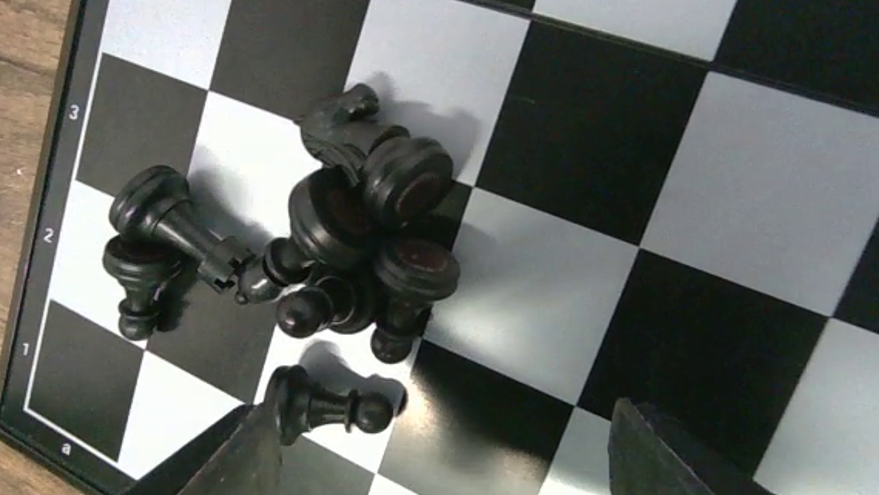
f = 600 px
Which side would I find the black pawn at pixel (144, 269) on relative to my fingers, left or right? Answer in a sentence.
The black pawn at pixel (144, 269) is positioned to the gripper's left.
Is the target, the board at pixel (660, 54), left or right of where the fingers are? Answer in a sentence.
To line up with the board at pixel (660, 54), the gripper must shift right.
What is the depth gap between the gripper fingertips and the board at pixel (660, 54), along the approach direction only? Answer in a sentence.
In the gripper's forward direction, the gap from the tips to the board at pixel (660, 54) measures 0.033 metres.
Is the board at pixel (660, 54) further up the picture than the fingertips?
Yes.
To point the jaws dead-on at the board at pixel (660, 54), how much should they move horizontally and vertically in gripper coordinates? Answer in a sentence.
The alignment correction needed for the board at pixel (660, 54) in the end effector's frame is 0.036 metres right and 0.054 metres up.
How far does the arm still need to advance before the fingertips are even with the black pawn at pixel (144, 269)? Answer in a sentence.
Projected onto the approach axis, the distance from the fingertips to the black pawn at pixel (144, 269) comes to 0.037 metres.
